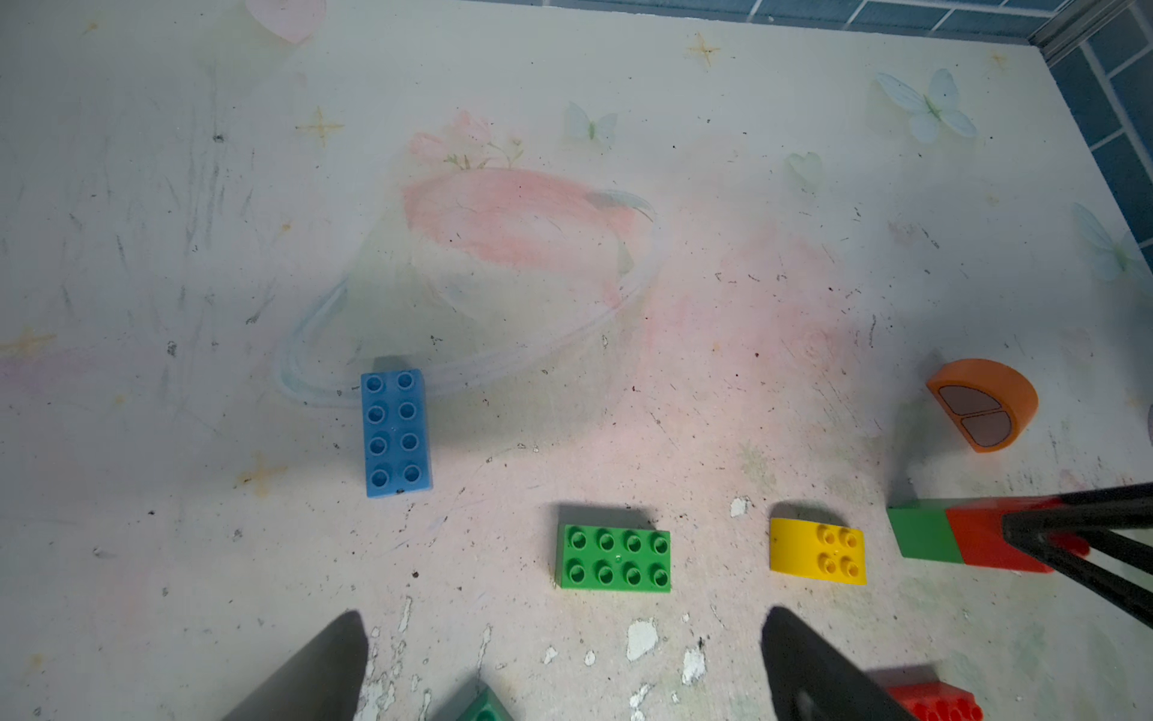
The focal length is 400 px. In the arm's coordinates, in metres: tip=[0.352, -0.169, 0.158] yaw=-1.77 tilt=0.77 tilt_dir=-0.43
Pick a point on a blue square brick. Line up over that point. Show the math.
Blue square brick: at (398, 469)
Spot straight below the gripper: (509, 553)
Offset right in the image ~ -0.061 m
Offset up in the image ~ 0.042 m
Image right, in the arm's axes = (cos(yaw), sin(yaw)) = (cos(-1.77), sin(-1.77)) = (-0.198, -0.980)
Image up, in the arm's axes = (-sin(yaw), cos(yaw)) = (0.980, -0.198)
Move = offset right * image right + offset up * image up = -0.061 * (-0.198, -0.980) + 0.042 * (0.980, -0.198) = (0.053, 0.051) m
Target = tip + move = (0.352, -0.169) + (0.053, 0.051) = (0.405, -0.118) m
Length of the move = sqrt(0.053**2 + 0.051**2) = 0.074 m
Lined up to begin with (within 0.02 m)? 0.074 >= 0.02, so no
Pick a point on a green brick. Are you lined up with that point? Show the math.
Green brick: at (606, 559)
Spot straight below the gripper: (509, 553)
Offset right in the image ~ 0.052 m
Offset up in the image ~ -0.003 m
Image right, in the arm's axes = (cos(yaw), sin(yaw)) = (cos(-1.77), sin(-1.77)) = (-0.198, -0.980)
Image up, in the arm's axes = (-sin(yaw), cos(yaw)) = (0.980, -0.198)
Move = offset right * image right + offset up * image up = 0.052 * (-0.198, -0.980) + (-0.003) * (0.980, -0.198) = (-0.013, -0.050) m
Target = tip + move = (0.352, -0.169) + (-0.013, -0.050) = (0.339, -0.219) m
Length of the move = sqrt((-0.013)**2 + (-0.050)**2) = 0.052 m
Lined up (within 0.02 m)? 0.052 >= 0.02, so no
